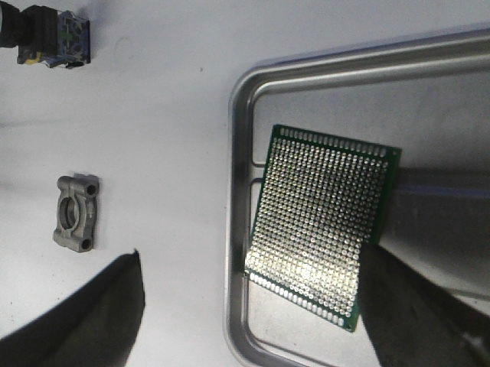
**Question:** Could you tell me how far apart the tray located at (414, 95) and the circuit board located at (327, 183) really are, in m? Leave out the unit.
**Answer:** 0.050

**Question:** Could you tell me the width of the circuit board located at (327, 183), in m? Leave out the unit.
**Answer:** 0.059

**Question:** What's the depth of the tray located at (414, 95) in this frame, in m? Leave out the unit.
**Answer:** 0.148

